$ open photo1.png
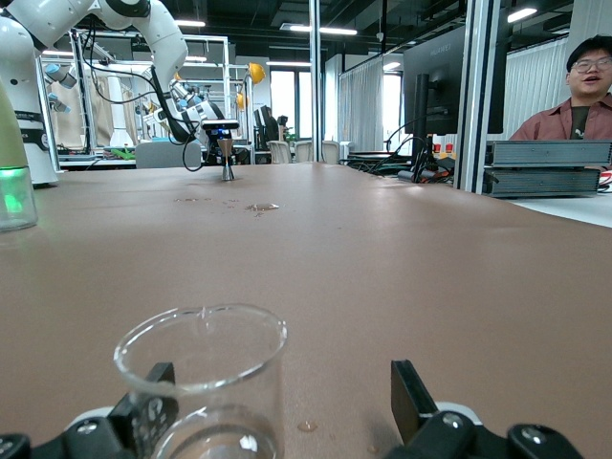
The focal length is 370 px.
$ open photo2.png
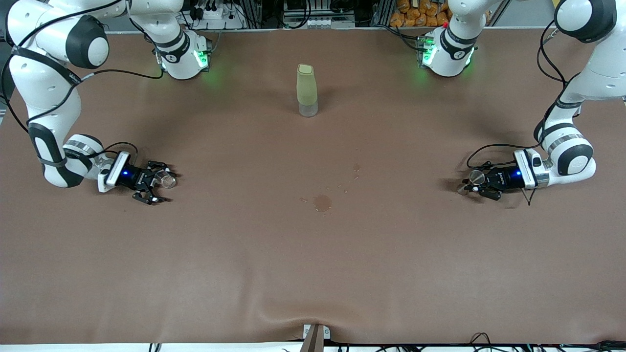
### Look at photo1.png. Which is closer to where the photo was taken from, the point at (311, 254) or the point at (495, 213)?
the point at (311, 254)

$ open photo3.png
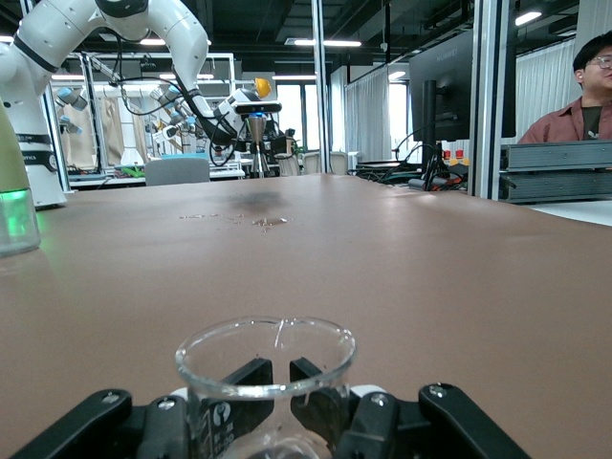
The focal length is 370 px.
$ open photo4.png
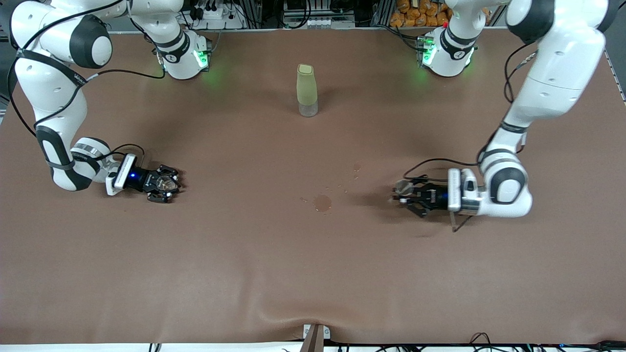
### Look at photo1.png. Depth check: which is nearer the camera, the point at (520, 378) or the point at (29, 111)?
the point at (520, 378)

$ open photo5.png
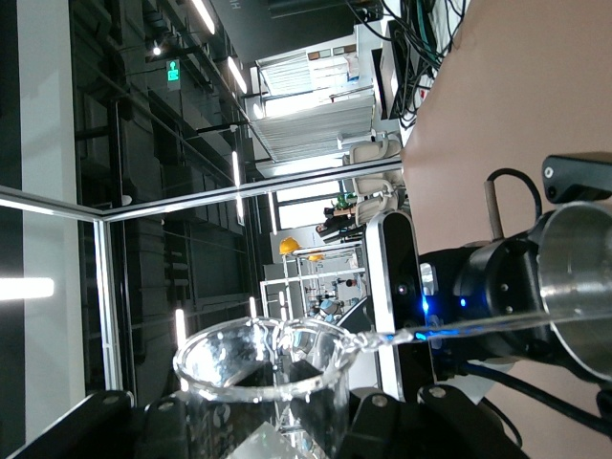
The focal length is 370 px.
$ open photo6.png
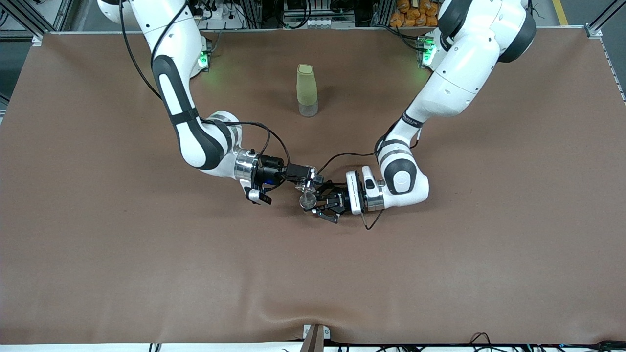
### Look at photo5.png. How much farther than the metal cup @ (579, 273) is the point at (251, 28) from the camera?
70.7 centimeters

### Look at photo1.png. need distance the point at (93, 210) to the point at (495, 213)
67.2 centimeters

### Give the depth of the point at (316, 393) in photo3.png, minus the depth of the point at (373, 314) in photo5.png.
-12.6 centimeters

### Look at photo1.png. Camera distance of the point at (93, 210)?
65.5 centimeters

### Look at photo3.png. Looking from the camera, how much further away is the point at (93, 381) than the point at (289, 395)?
10.7 centimeters

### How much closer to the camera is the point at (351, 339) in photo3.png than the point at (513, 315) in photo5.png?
5.8 centimeters

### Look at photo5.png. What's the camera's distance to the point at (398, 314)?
20.8 centimeters

